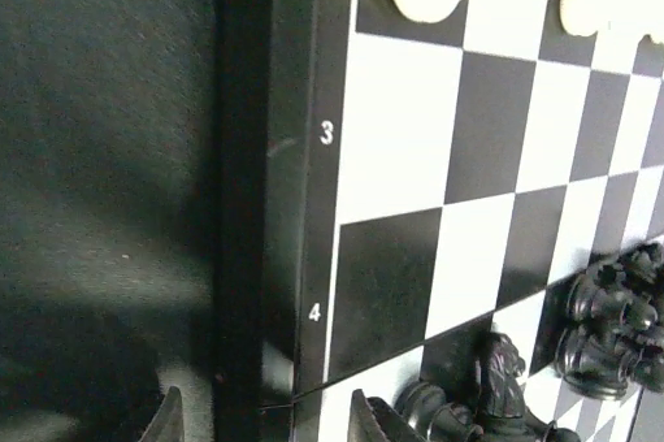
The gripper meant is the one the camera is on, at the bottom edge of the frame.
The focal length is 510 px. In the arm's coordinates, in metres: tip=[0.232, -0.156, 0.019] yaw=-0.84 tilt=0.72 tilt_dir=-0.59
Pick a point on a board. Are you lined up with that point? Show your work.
Board: at (494, 151)
Spot straight below the gripper: (267, 422)
Gap right in the image ≈ 0.063 m
Gap up in the image ≈ 0.047 m
Image right, in the arm's axes = (cos(yaw), sin(yaw)) = (cos(-0.84), sin(-0.84)) = (0.667, -0.745)
Image up, in the arm's axes = (-sin(yaw), cos(yaw)) = (0.745, 0.667)
Move = gap right × image right + gap up × image up = 0.063 × (0.667, -0.745) + 0.047 × (0.745, 0.667) = (0.077, -0.016) m
Target = tip + move = (0.232, -0.156) + (0.077, -0.016) = (0.309, -0.172) m
Distance to move = √(0.077² + (-0.016)²) = 0.079 m
Lined up (within 0.02 m)? 0.079 ≥ 0.02, so no
